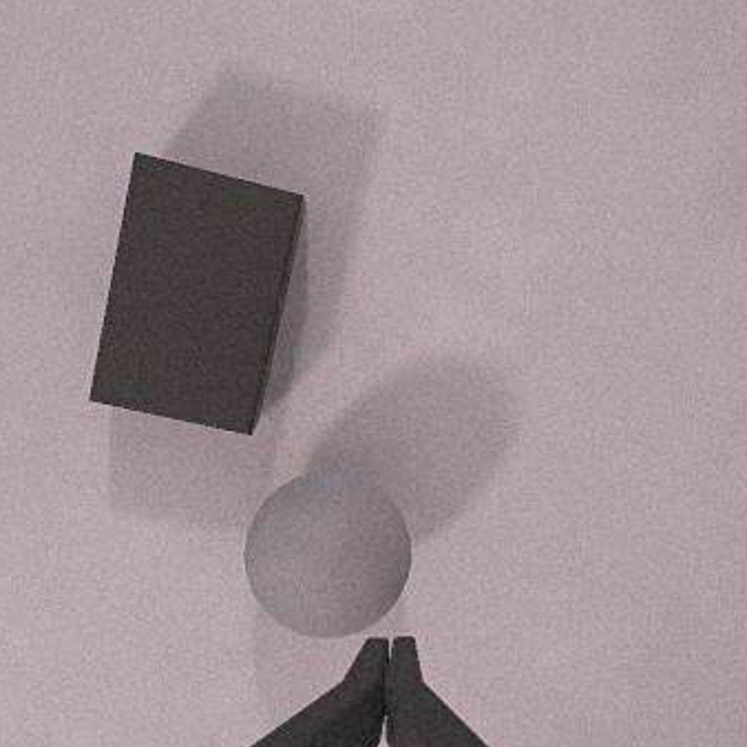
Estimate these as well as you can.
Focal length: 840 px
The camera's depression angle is 83 degrees.
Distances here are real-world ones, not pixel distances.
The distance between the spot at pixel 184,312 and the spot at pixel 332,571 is 7 cm.
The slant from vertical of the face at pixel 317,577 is 82 degrees.
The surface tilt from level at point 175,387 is 0 degrees.
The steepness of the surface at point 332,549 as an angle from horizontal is 22 degrees.
